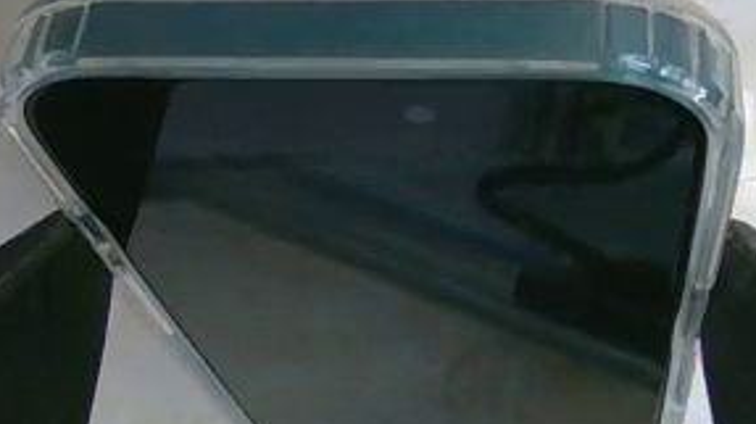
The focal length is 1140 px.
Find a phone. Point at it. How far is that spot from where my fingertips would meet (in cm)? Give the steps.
Where the fingertips would meet: at (394, 251), depth ≈ 14.9 cm
Phone: at (396, 175), depth ≈ 12.3 cm
Ahead = object depth - fingertip depth = 12.3 - 14.9 = -2.6 cm
Right of the fingertips ≈ 0.0 cm
Down from the fingertips ≈ -1.2 cm
Distance = √(ahead² + right² + down²) = √((-2.6)² + 0.0² + (-1.2)²) = 2.9 cm
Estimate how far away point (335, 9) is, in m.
0.111
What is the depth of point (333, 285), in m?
0.139
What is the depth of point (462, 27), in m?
0.109
